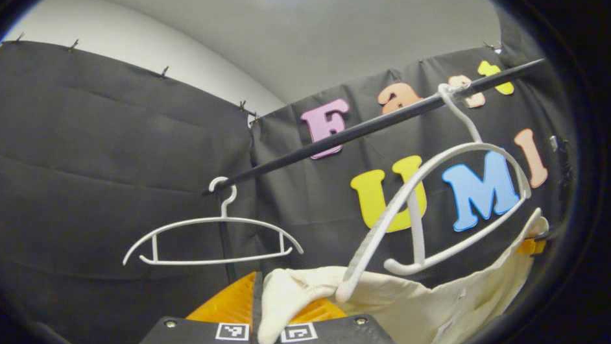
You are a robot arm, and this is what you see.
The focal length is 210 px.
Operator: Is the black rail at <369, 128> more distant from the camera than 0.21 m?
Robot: Yep.
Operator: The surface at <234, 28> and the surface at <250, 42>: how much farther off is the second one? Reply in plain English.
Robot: By about 0.23 m.
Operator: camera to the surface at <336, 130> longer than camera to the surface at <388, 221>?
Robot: Yep.
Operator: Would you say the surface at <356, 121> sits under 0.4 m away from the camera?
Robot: Nope.
